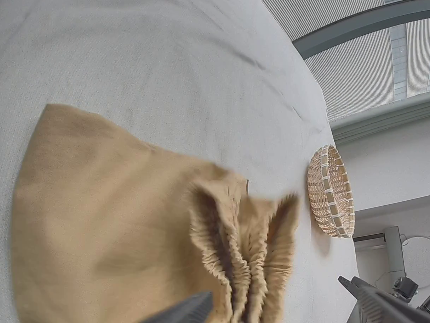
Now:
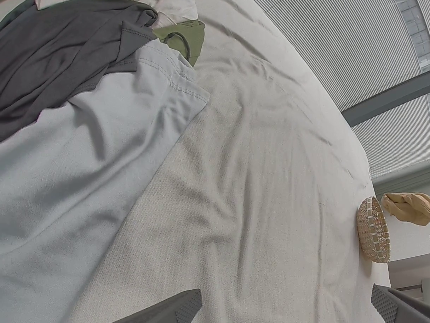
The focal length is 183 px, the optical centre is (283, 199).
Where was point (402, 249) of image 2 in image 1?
[362, 196]
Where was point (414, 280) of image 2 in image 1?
[376, 228]
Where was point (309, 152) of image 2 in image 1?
[205, 73]
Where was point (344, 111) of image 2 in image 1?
[295, 41]
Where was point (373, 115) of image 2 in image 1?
[328, 46]
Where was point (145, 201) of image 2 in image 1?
out of view
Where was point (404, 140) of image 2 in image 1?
[365, 80]
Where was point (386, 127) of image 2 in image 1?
[343, 62]
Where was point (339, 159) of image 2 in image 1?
[277, 92]
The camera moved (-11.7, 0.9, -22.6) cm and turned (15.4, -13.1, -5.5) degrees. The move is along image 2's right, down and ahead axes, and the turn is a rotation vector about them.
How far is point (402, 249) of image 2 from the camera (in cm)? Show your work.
Match in image 1: (362, 196)
Lens distortion: too large to triangulate
Depth by eye ≈ 172.6 cm
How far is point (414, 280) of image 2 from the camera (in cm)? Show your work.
Match in image 1: (376, 228)
Lens distortion: too large to triangulate
Depth by eye ≈ 190.3 cm
